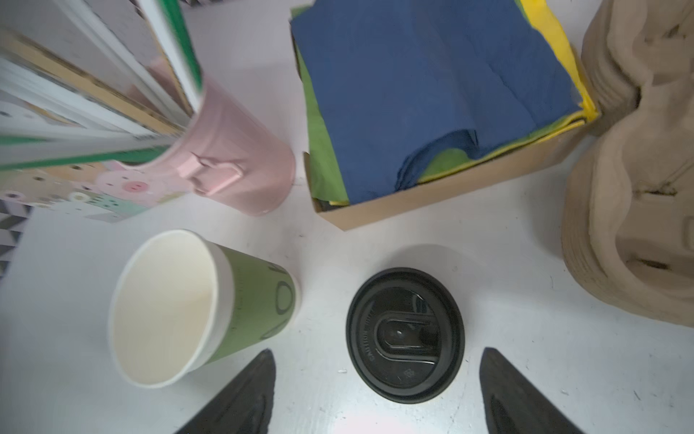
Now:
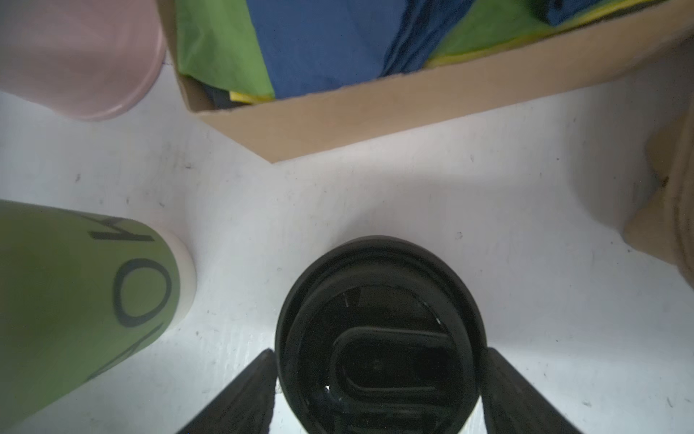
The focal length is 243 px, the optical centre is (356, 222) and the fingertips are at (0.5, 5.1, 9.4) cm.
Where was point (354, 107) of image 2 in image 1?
[383, 202]
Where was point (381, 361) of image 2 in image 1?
[400, 330]
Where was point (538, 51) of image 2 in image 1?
[473, 172]
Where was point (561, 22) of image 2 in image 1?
[481, 157]
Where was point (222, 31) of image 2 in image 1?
[327, 176]
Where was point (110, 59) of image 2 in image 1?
[274, 188]
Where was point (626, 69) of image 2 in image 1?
[551, 162]
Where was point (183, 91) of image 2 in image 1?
[313, 205]
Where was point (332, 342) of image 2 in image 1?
[375, 320]
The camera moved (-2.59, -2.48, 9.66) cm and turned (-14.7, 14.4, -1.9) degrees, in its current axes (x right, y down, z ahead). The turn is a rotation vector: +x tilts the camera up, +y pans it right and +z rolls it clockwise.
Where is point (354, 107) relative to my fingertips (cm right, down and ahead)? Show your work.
Same point in image 1: (383, 202)
Lens distortion: small
Without the rotation = (383, 202) rotated by (14.7, -14.4, 1.9) degrees = (323, 136)
Disparity in x = 323 − 354 = -31 px
Pixels from centre = 323 − 356 = -33 px
Depth = (focal length × move right − pixels from centre × move ahead) ÷ disparity = (243 × (-2.59) − (-33) × 9.66) ÷ (-31) = (-629.37 − (-318.78)) ÷ (-31) = -310.59 ÷ (-31) = 10.0 cm
Right of the camera ≈ -0.1 cm
Down from the camera ≈ -4.4 cm
From the fingertips = (right, down, depth) − fingertips = (-0.1, -4.4, 10.0) − (0.5, 5.1, 9.4) = (-0.6, -9.5, 0.6) cm
Would the fingertips close on that exact spot? no
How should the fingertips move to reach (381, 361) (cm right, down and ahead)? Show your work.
Same point in image 1: (400, 330)
Lens distortion: small
Without the rotation = (400, 330) rotated by (14.7, -14.4, 1.9) degrees = (335, 261)
Disparity in y = 261 − 361 = -100 px
Pixels from centre = 261 − 222 = 39 px
Depth = (focal length × move down − pixels from centre × move ahead) ÷ disparity = (243 × (-2.48) − 39 × 9.66) ÷ (-100) = (-602.64 − 376.74) ÷ (-100) = -979.38 ÷ (-100) = 9.8 cm
Right of the camera ≈ 1.0 cm
Down from the camera ≈ 5.2 cm
From the fingertips = (right, down, depth) − fingertips = (1.0, 5.2, 9.8) − (0.5, 5.1, 9.4) = (0.5, 0.1, 0.4) cm
Would the fingertips close on that exact spot? yes
